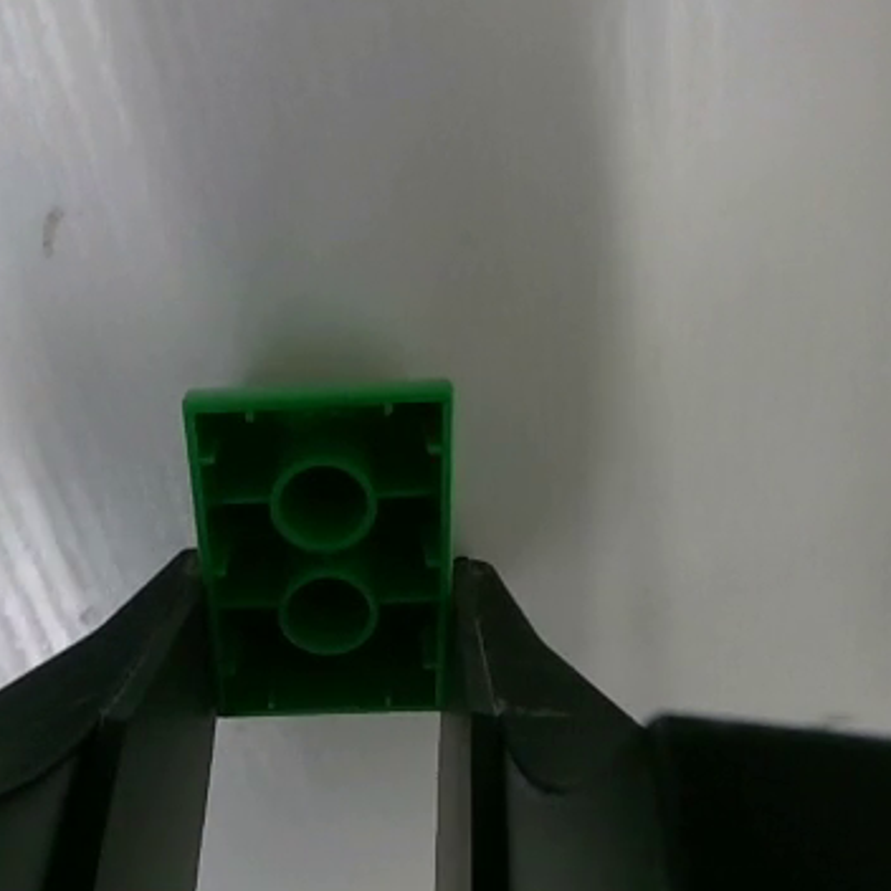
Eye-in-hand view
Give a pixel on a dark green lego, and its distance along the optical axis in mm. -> (322,540), 126 millimetres
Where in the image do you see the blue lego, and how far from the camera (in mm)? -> no blue lego in view
